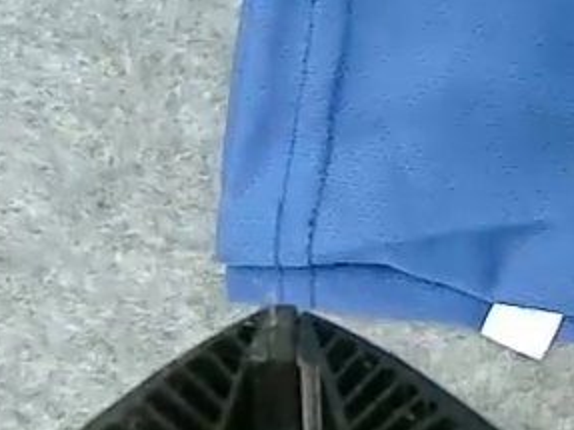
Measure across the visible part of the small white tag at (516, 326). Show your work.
Physical size ≈ 1.5 cm
Edges: (487, 317), (553, 339)
Size in the image = sqrt((553 - 487)^2 + (339 - 317)^2) = 70 px
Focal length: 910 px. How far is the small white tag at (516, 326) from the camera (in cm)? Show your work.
Distance = focal length * physical size / size in the image = 910 * 1.5 / 70 = 19.5 cm
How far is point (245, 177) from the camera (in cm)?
19.2
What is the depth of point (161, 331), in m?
0.204
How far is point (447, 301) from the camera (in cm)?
19.5
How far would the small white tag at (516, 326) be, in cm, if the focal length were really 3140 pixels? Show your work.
Distance = focal length * physical size / size in the image = 3140 * 1.5 / 70 = 67.3 cm
